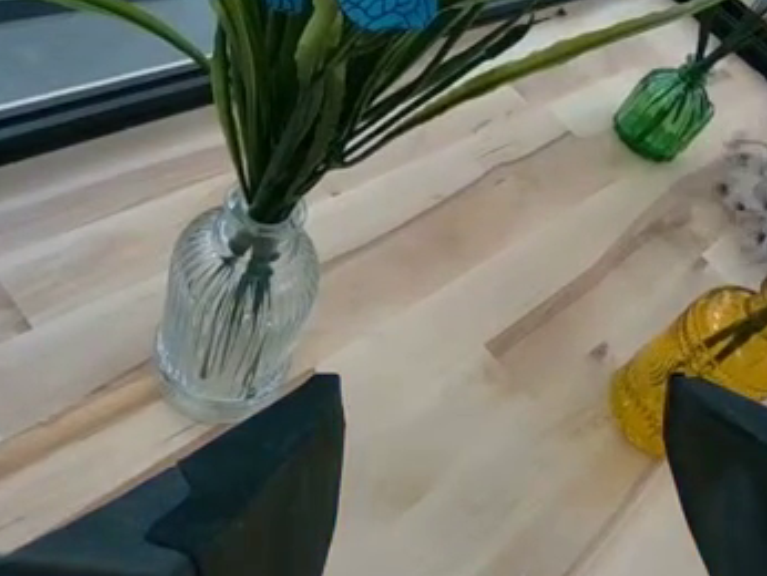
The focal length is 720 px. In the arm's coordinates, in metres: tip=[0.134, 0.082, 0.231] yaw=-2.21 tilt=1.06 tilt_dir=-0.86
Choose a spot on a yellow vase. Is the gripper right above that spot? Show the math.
Yellow vase: pixel (757, 364)
Spot straight below the gripper: below the image
Gap right in the image ≈ 0.215 m
Gap up in the image ≈ 0.143 m
Image right, in the arm's axes = (cos(yaw), sin(yaw)) = (cos(-2.21), sin(-2.21)) = (-0.597, -0.803)
Image up, in the arm's axes = (-sin(yaw), cos(yaw)) = (0.803, -0.597)
Move = gap right · image right + gap up · image up = 0.215 · (-0.597, -0.803) + 0.143 · (0.803, -0.597) = (-0.014, -0.258) m
New position = tip + move = (0.134, 0.082) + (-0.014, -0.258) = (0.120, -0.176) m
Length of the move = √((-0.014)² + (-0.258)²) = 0.258 m
Lined up (within 0.02 m)? 0.258 ≥ 0.02, so no
